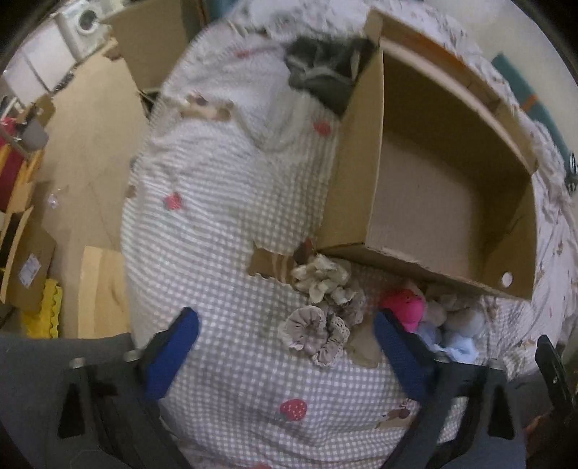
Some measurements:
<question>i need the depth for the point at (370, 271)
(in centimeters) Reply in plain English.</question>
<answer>Looking through the camera, the point at (370, 271) is about 20.8cm away.</answer>
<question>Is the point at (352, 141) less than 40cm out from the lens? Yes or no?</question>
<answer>yes</answer>
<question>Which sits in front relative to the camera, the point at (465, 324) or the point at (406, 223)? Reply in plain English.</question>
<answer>Between the point at (465, 324) and the point at (406, 223), the one that comes first in depth is the point at (465, 324).</answer>
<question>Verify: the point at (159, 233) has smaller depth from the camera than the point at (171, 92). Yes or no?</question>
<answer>yes</answer>
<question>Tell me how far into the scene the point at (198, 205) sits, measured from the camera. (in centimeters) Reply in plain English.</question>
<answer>Judging by eye, the point at (198, 205) is 20.3cm from the camera.</answer>
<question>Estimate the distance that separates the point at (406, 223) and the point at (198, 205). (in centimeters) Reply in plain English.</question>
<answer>The vector from the point at (406, 223) to the point at (198, 205) has a length of 22.2cm.</answer>
